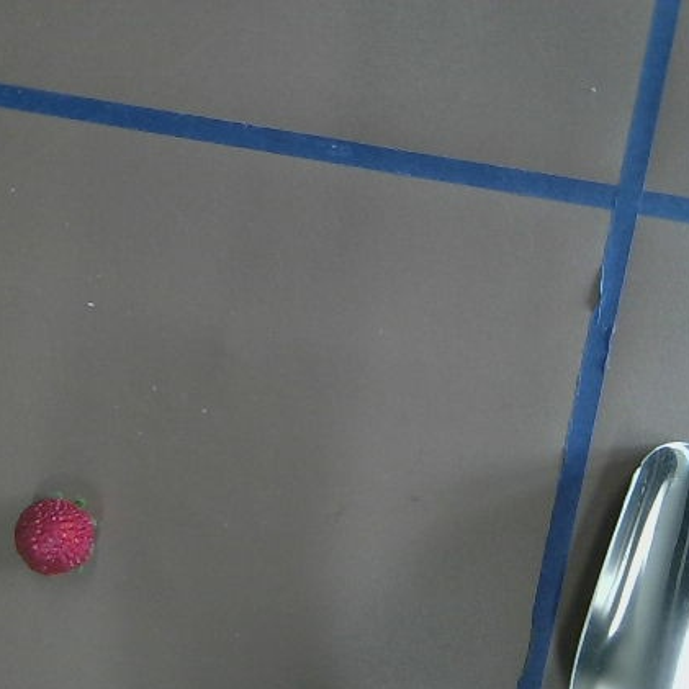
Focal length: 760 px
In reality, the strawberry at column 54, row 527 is 3 cm wide.
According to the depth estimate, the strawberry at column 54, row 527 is 31 cm from the camera.
